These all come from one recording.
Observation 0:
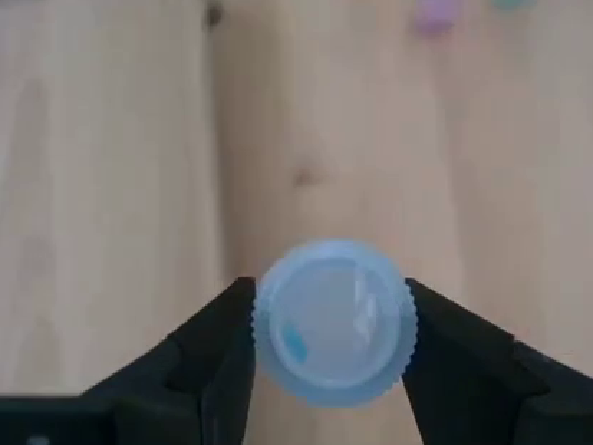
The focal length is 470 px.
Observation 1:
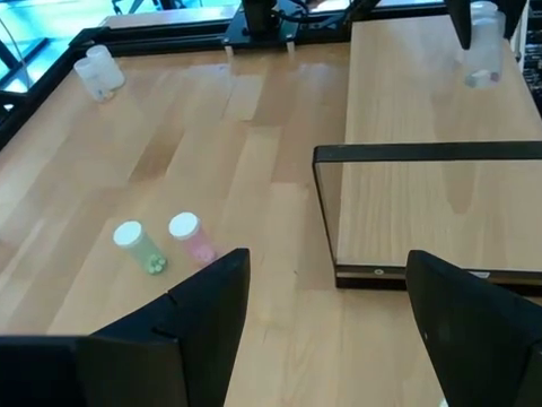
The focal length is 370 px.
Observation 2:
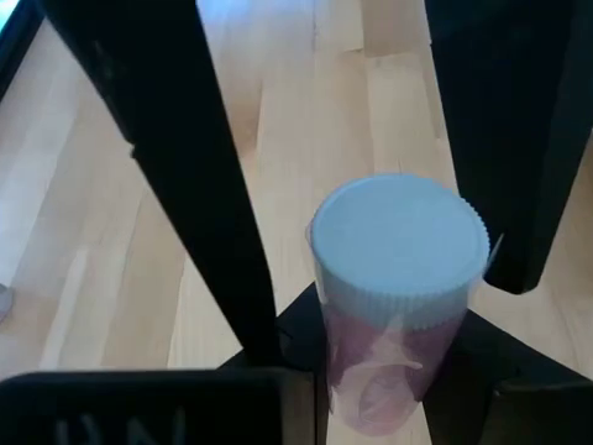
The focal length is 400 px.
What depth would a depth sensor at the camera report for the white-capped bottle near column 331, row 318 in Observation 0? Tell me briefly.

Approximately 9 cm.

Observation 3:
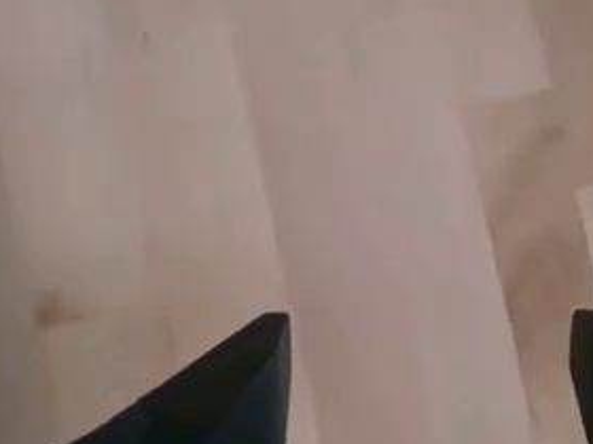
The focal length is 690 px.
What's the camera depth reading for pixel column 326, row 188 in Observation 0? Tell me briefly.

The depth is 29 cm.

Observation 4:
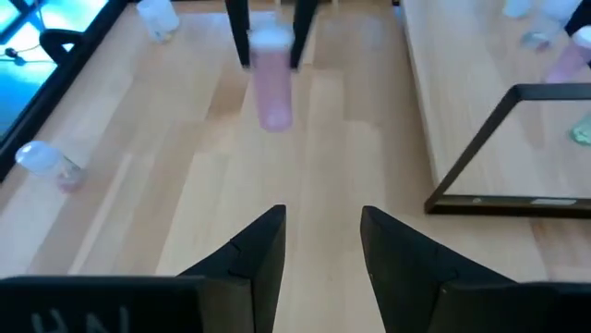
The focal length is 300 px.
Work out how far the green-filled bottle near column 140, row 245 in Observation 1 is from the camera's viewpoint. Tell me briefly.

Its depth is about 35 cm.

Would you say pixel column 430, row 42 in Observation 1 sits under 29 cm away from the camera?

no

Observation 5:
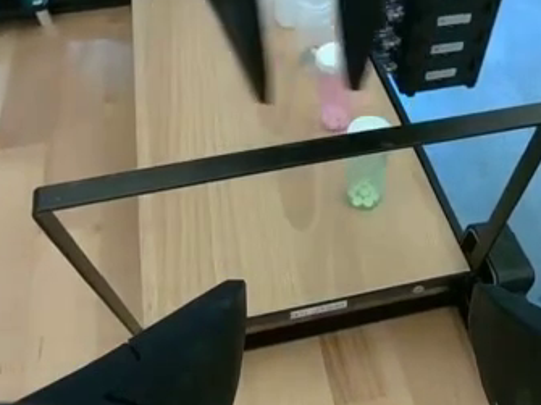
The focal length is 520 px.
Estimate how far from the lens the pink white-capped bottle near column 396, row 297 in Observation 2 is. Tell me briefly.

Maybe 5 cm.

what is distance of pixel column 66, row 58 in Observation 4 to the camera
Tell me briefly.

50 cm or so.

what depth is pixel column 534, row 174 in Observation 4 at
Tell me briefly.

About 28 cm from the camera.

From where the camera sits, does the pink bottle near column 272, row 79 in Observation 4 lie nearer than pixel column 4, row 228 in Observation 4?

yes

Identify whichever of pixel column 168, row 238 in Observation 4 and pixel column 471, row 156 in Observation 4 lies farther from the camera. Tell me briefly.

Looks like pixel column 168, row 238 in Observation 4.

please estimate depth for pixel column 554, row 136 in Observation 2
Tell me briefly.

6 cm.

